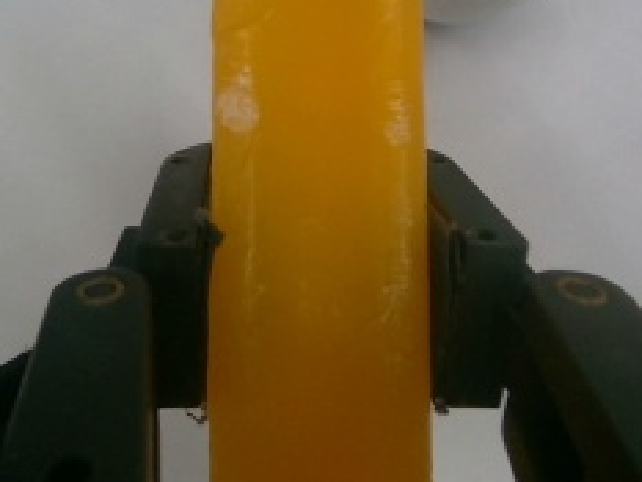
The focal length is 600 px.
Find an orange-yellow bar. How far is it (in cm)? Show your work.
Position in the image: (321, 392)
Opposite edges: (213, 195), (425, 195)
Size in the image = 425 − 213 = 212 px
Actual size ≈ 3.0 cm
Distance from the camera = focal length × actual size ÷ size in the image = 600 × 3.0 ÷ 212 = 8.5 cm
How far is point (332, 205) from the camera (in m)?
0.08
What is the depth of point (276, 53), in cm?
8.7
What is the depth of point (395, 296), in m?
0.08
